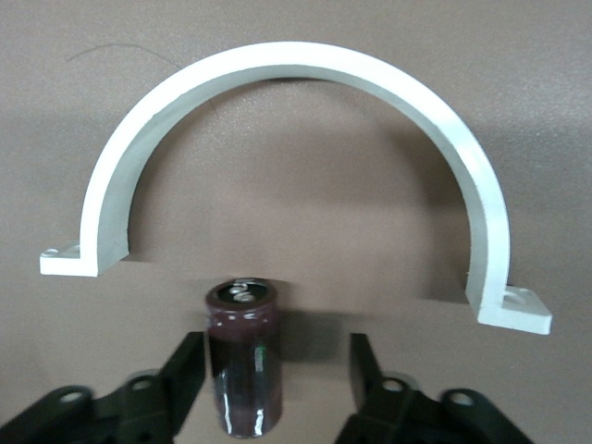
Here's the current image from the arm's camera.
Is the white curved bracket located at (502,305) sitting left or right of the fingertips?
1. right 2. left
1.
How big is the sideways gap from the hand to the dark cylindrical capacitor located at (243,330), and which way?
1.0 cm left
